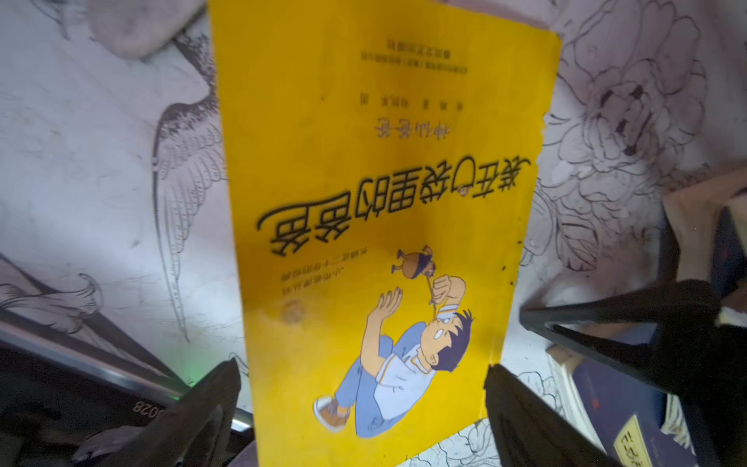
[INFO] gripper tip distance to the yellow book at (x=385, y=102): 10.1 cm
